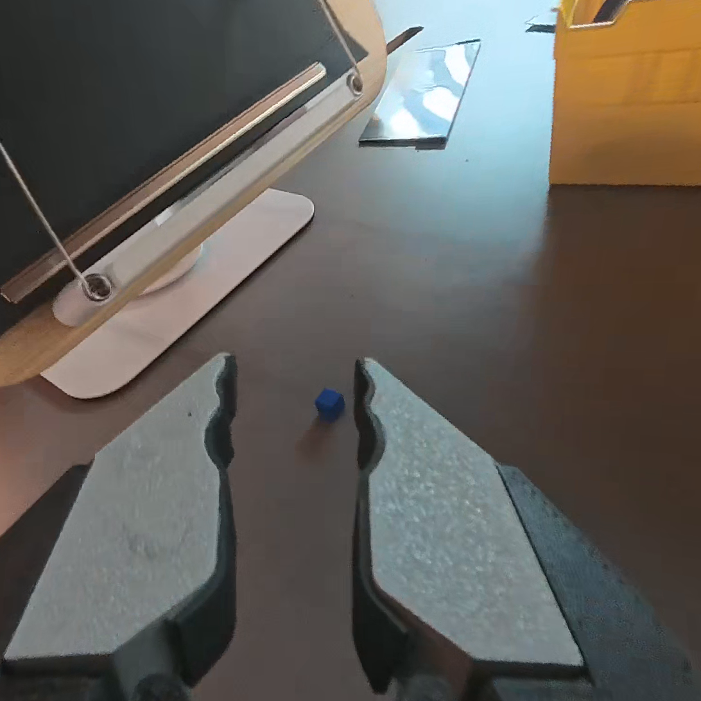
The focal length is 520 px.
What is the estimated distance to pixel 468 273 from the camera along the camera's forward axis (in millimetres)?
323

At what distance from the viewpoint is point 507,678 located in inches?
2.37

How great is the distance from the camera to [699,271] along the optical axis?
0.295 metres

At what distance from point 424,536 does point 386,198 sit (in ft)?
1.136

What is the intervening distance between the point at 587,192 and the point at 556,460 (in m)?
0.207

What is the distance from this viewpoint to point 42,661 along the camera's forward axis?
0.055 meters

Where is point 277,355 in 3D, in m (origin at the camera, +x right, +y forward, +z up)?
(-0.044, 0.298, -0.005)

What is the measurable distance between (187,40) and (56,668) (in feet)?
0.932

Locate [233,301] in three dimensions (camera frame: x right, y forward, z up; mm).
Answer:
(-79, 339, 30)

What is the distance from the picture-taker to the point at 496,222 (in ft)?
1.161

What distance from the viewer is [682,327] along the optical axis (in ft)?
0.884

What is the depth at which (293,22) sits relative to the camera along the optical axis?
1.010 feet

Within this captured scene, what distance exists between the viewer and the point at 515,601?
0.228ft

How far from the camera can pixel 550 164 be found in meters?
0.362

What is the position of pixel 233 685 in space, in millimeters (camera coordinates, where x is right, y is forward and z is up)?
(-44, 176, -125)
